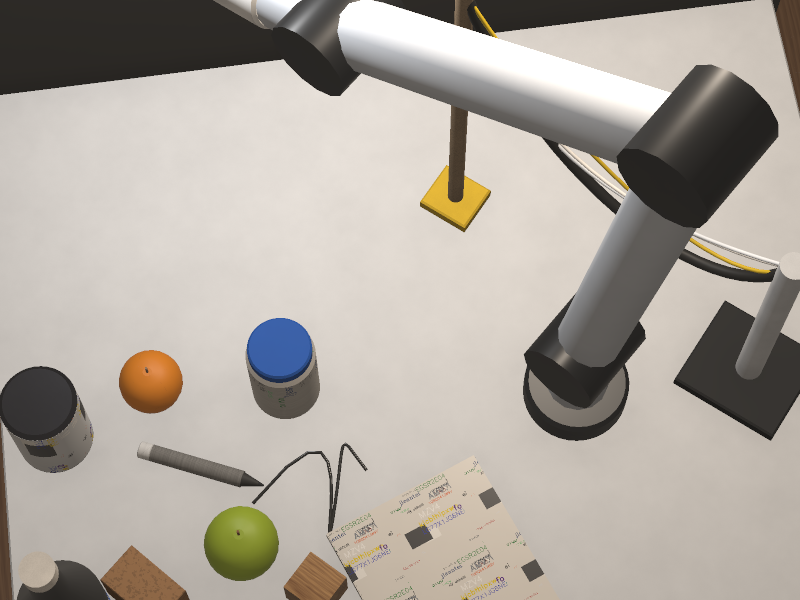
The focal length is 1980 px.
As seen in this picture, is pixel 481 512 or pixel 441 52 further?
pixel 481 512

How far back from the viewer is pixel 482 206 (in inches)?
80.65

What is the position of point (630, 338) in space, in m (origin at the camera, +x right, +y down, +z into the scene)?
(0.213, 0.036, 1.833)

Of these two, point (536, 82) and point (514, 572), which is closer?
point (536, 82)

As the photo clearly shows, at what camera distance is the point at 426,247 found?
2034mm

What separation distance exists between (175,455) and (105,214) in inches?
11.05

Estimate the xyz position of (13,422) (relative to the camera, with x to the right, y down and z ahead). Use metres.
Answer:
(-0.361, 0.114, 1.849)

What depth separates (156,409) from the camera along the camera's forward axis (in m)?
1.94

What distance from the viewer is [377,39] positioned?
1.58 meters

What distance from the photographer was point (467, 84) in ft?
4.97

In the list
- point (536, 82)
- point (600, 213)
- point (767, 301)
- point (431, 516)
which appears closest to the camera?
point (536, 82)

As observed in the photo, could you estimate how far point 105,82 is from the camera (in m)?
2.11

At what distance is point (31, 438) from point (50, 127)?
39.6 cm

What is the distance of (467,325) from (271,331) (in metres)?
0.23

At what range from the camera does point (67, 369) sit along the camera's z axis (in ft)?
6.52

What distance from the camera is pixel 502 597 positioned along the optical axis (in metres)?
1.89

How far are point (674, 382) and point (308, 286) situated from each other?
0.38 m
